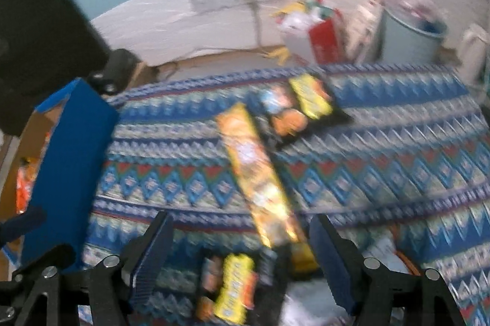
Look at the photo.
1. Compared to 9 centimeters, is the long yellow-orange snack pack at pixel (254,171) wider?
No.
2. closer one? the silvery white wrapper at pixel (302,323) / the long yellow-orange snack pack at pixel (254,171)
silvery white wrapper
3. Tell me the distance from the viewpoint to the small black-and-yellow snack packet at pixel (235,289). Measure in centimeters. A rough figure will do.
18
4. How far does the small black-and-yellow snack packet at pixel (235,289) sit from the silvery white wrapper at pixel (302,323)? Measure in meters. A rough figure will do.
0.07
